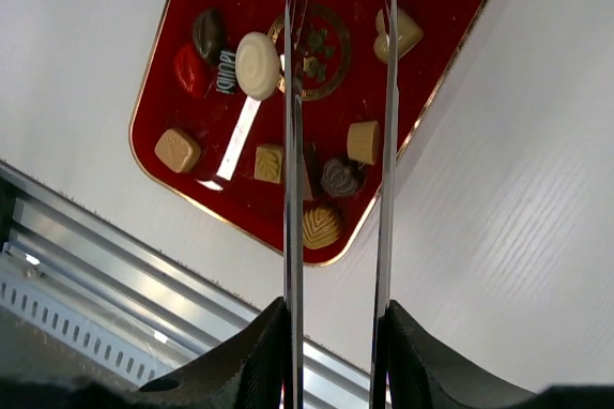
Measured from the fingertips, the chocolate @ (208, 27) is 20.5 cm away.
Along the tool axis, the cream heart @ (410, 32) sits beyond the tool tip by 16.2 cm.
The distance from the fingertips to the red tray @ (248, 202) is 16.7 cm.
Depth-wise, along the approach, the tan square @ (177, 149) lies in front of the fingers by 15.3 cm.
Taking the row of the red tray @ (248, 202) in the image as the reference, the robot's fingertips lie below it.
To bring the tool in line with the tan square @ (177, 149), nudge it left.
